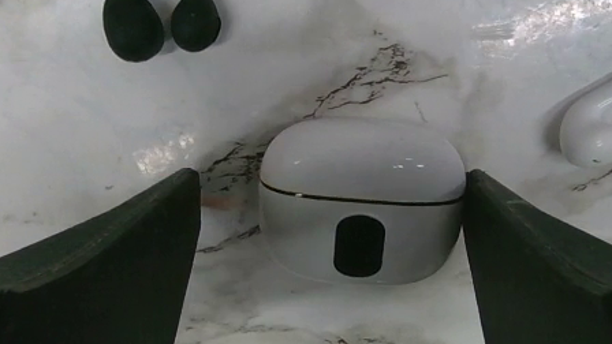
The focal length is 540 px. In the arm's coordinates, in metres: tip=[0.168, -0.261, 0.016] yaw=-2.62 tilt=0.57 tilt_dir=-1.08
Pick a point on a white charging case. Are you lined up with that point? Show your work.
White charging case: at (359, 195)
Where the gripper would land: (330, 181)
Error right in the image ≈ 0.007 m
Error up in the image ≈ 0.005 m, after correcting for the viewing angle (in raw pixels, the point is below the landing spot)
Image right, in the arm's axes = (cos(yaw), sin(yaw)) = (cos(-2.62), sin(-2.62)) = (-0.867, -0.498)
Image up, in the arm's axes = (-sin(yaw), cos(yaw)) = (0.498, -0.867)
Move = error right × image right + error up × image up = 0.007 × (-0.867, -0.498) + 0.005 × (0.498, -0.867) = (-0.004, -0.008) m
New position = tip + move = (0.168, -0.261) + (-0.004, -0.008) = (0.164, -0.269) m
Distance to move = √((-0.004)² + (-0.008)²) = 0.009 m
Lined up (within 0.02 m)? 0.009 < 0.02, so yes
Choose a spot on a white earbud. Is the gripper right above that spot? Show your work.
White earbud: at (590, 142)
Where the gripper would land: (330, 181)
Error right in the image ≈ 0.068 m
Error up in the image ≈ 0.014 m
Image right, in the arm's axes = (cos(yaw), sin(yaw)) = (cos(-2.62), sin(-2.62)) = (-0.867, -0.498)
Image up, in the arm's axes = (-sin(yaw), cos(yaw)) = (0.498, -0.867)
Move = error right × image right + error up × image up = 0.068 × (-0.867, -0.498) + 0.014 × (0.498, -0.867) = (-0.052, -0.046) m
New position = tip + move = (0.168, -0.261) + (-0.052, -0.046) = (0.116, -0.307) m
Distance to move = √((-0.052)² + (-0.046)²) = 0.069 m
Lined up (within 0.02 m)? 0.069 ≥ 0.02, so no
